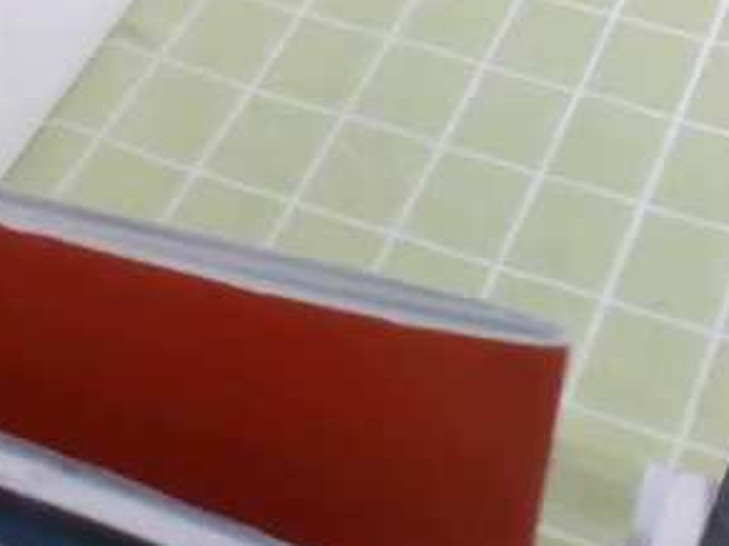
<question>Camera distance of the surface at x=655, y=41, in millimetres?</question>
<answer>approx. 689 mm</answer>
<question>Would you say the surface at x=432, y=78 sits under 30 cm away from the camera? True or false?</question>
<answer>false</answer>
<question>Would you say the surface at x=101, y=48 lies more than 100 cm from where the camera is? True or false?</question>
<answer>false</answer>
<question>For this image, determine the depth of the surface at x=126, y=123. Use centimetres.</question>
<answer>approx. 65.9 cm</answer>
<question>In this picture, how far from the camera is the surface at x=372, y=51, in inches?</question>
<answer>approx. 27.0 in</answer>
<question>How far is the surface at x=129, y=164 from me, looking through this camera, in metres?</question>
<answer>approx. 0.642 m</answer>
